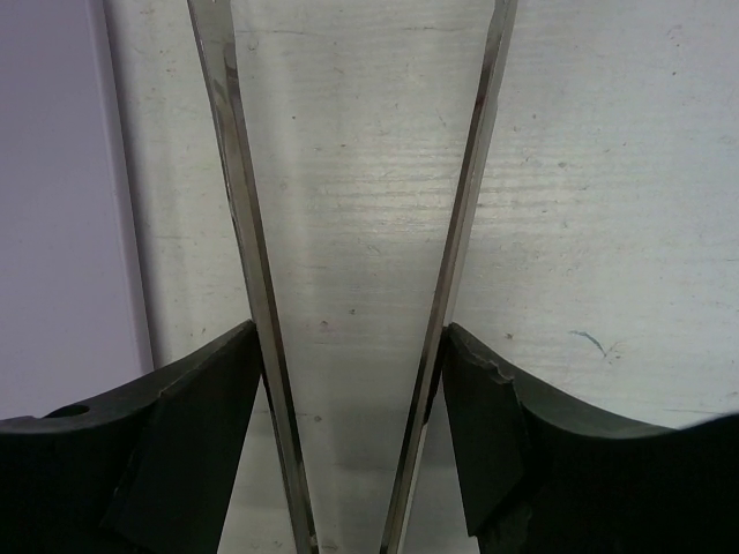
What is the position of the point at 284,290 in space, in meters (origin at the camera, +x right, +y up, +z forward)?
(-0.030, -0.002, 0.160)

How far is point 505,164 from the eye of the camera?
0.485ft

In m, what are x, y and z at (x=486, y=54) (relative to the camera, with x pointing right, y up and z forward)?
(0.038, 0.074, 0.146)

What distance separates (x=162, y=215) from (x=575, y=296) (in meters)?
0.15

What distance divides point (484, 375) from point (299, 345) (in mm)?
80

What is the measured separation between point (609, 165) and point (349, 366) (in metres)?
0.11

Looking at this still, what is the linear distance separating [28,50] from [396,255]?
0.15m

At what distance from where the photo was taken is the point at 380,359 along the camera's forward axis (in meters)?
0.16

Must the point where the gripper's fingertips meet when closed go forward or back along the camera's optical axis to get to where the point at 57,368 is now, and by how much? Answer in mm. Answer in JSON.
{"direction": "forward", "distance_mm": 21}

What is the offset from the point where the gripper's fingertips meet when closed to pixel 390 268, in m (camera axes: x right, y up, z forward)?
(0.013, 0.022, 0.006)

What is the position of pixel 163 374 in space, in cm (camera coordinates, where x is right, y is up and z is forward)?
(-4.5, -2.0, 9.8)

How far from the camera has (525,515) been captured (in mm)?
73

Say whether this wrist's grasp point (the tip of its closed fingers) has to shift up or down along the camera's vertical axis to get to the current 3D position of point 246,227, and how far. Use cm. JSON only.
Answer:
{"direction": "up", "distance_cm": 3.6}

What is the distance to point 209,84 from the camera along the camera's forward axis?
0.16m

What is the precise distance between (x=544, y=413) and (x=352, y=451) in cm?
10.1

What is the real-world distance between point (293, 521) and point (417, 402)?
6.5 cm

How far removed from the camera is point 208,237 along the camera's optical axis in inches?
6.37

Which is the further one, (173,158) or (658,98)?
(173,158)

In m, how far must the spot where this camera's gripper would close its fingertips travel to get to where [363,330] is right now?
0.009

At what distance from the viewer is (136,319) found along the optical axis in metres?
0.17

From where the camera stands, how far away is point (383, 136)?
152 mm

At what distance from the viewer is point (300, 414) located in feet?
0.53

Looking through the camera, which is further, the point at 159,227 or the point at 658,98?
the point at 159,227

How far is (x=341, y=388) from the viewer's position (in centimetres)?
16.1
